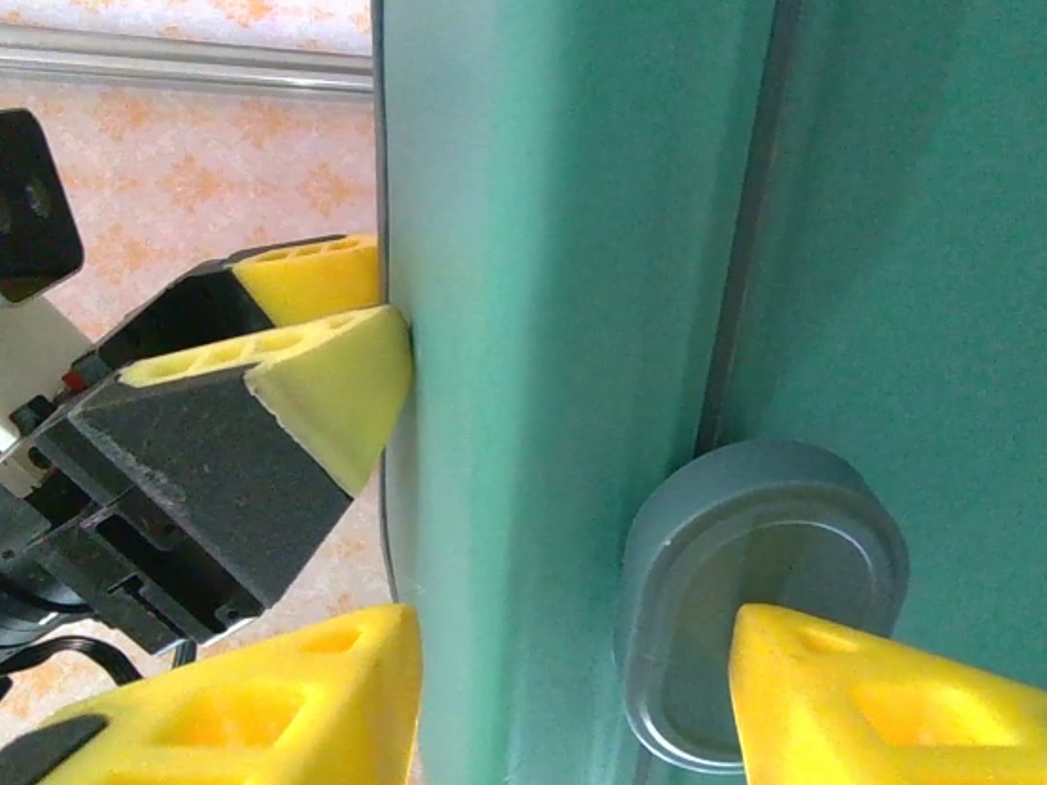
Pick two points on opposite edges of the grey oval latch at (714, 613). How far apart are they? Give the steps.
Actual span ~ 4.2 cm
Endpoints: (624, 698), (861, 478)
Apparent span = sqrt((861 - 624)**2 + (698 - 478)**2) = 323 px
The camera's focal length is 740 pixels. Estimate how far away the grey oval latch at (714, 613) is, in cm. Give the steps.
Depth = focal length * actual span / apparent span = 740 * 4.2 / 323 = 9.6 cm
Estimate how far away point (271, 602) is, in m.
0.166
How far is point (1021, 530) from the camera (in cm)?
13.7
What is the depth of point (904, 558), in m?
0.094
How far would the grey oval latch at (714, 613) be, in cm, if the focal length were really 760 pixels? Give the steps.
Depth = focal length * actual span / apparent span = 760 * 4.2 / 323 = 9.9 cm
